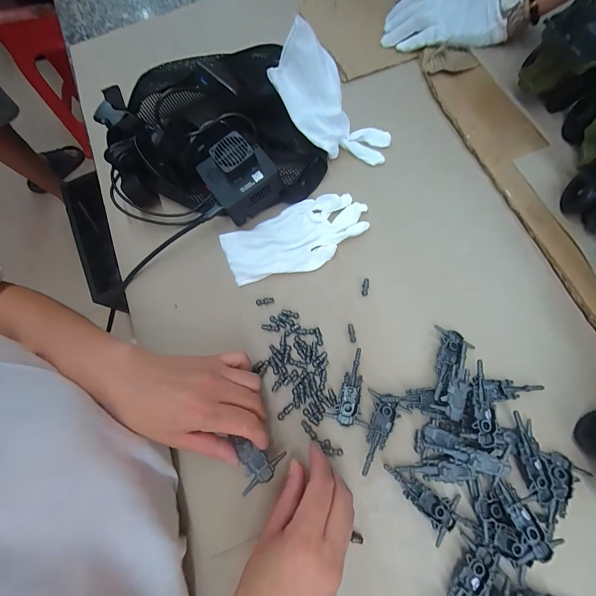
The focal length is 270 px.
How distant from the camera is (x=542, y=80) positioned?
0.363 metres

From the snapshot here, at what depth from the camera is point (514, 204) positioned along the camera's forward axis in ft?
1.143

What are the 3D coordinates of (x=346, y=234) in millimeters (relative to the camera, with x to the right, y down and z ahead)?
(59, -77, 326)

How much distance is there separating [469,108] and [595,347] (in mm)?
353

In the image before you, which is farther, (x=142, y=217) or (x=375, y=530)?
(x=142, y=217)

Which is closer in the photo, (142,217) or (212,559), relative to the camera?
(212,559)

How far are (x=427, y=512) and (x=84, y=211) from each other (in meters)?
1.217

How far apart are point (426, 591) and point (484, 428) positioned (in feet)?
0.499

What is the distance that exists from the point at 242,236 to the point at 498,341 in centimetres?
32.2

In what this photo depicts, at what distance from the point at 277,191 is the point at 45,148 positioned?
1581mm

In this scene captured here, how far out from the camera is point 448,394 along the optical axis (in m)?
0.269

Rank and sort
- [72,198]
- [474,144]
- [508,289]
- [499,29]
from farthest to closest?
[72,198]
[499,29]
[474,144]
[508,289]

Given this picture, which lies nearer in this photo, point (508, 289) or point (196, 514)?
point (196, 514)

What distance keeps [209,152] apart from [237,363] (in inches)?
9.30

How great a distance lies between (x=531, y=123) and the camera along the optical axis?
0.376 meters

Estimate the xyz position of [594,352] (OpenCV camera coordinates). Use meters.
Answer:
(0.327, 0.060, 0.295)

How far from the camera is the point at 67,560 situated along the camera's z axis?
152 mm

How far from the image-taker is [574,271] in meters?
0.320

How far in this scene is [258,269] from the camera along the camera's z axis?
31.8cm

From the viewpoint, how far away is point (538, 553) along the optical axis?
0.229 metres

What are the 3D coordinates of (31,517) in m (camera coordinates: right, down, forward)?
(-0.148, 0.122, 0.149)

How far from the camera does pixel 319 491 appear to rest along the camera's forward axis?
208 mm

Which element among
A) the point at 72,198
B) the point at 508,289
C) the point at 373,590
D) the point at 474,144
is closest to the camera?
the point at 373,590
